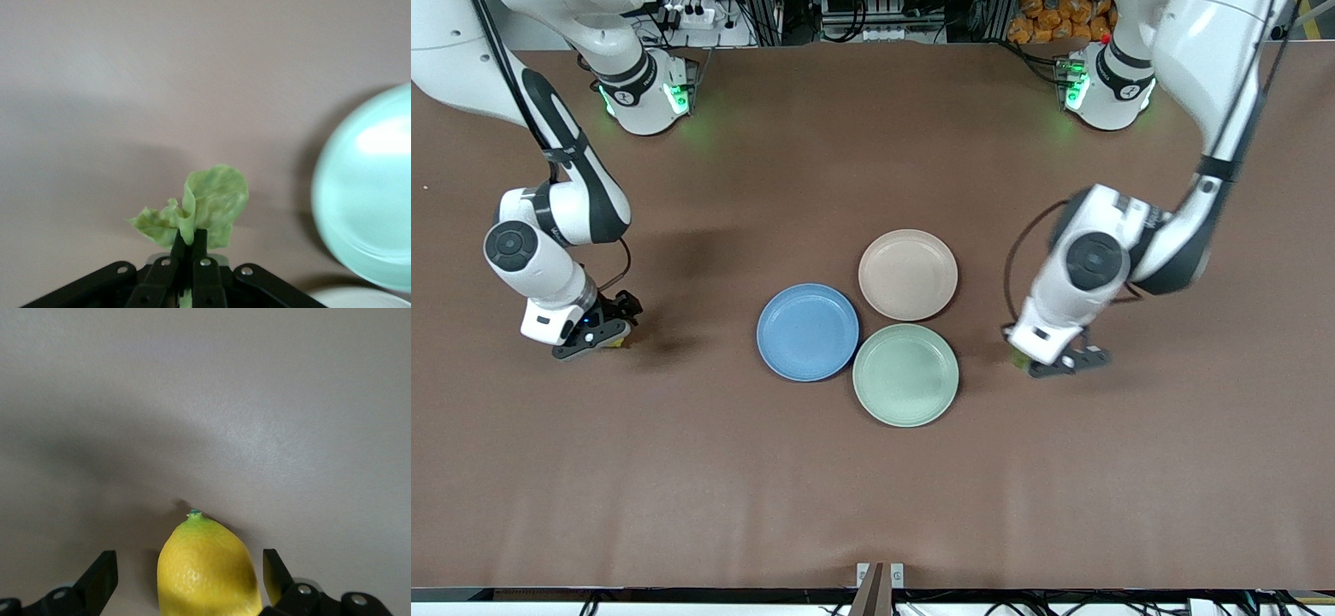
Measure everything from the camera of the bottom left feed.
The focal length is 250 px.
Operator: How big is the gap between the gripper tips and the lemon @ [206, 577] in mm?
Robot: 41mm in a straight line.
